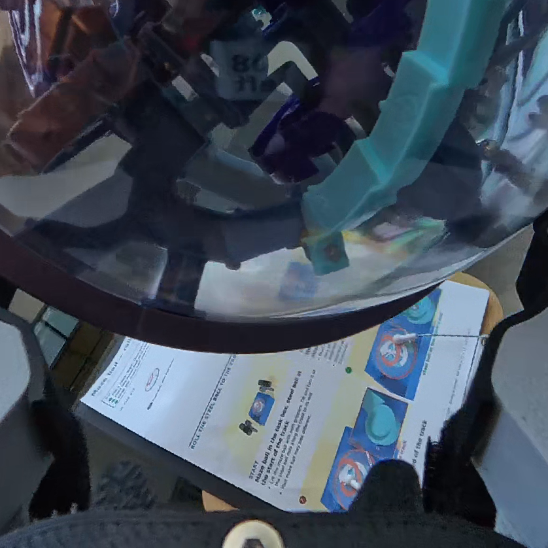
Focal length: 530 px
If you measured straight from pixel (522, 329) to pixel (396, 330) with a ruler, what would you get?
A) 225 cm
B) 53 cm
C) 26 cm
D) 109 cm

B

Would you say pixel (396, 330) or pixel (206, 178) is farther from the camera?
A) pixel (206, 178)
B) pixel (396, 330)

B

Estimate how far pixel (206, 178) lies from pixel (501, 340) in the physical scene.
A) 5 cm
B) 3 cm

A

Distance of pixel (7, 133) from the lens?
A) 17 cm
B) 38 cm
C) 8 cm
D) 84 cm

C

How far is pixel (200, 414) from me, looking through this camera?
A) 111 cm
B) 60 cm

B

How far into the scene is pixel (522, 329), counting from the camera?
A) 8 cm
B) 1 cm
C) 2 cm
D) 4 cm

A

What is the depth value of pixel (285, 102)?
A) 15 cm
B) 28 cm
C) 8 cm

C

